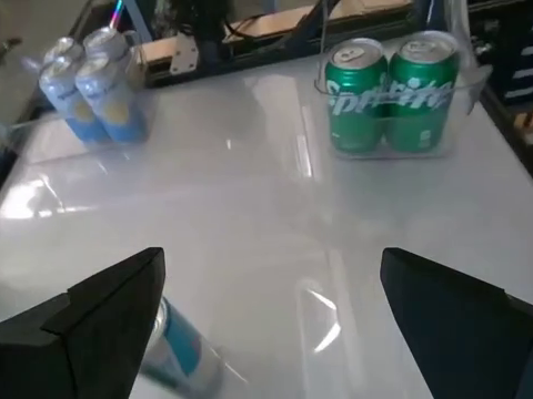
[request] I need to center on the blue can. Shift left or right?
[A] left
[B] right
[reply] [A] left
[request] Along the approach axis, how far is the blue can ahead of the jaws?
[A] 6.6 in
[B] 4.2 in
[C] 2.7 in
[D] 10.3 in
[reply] [B] 4.2 in
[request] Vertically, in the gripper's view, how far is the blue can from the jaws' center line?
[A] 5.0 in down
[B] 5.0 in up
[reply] [A] 5.0 in down
